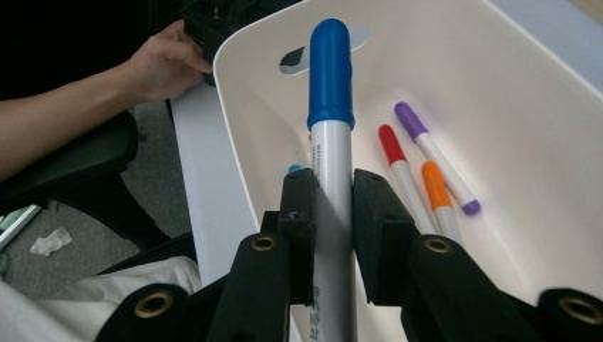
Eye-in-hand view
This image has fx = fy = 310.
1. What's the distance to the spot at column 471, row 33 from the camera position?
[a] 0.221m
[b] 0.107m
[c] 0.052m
[a]
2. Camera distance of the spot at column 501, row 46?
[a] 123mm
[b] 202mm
[b]
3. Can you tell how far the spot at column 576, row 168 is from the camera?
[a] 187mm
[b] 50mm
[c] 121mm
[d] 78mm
[a]
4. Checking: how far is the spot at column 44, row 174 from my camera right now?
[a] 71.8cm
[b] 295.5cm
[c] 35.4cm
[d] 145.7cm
[c]
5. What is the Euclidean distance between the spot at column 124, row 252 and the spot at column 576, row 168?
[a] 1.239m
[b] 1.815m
[a]
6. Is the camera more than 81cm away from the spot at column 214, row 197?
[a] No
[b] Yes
[a]
